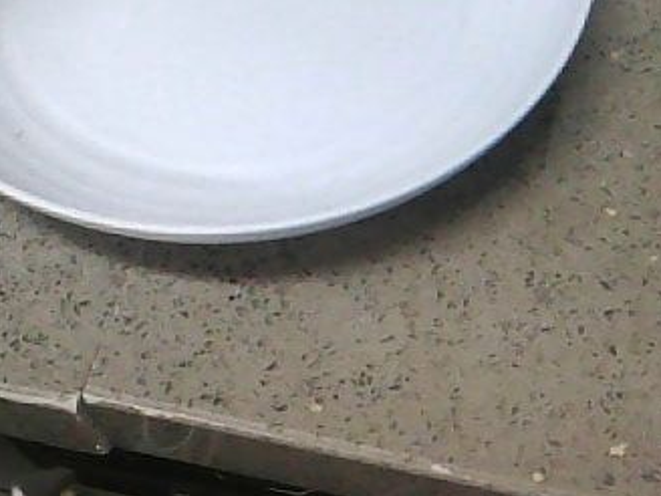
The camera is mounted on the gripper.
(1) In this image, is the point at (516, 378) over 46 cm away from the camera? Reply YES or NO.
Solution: NO.
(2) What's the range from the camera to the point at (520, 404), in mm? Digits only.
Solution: 260
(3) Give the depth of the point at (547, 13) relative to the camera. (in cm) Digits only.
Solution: 30.3
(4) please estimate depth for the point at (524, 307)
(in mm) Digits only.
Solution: 275
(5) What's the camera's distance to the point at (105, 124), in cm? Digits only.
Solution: 30.7
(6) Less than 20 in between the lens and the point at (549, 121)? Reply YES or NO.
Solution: YES.
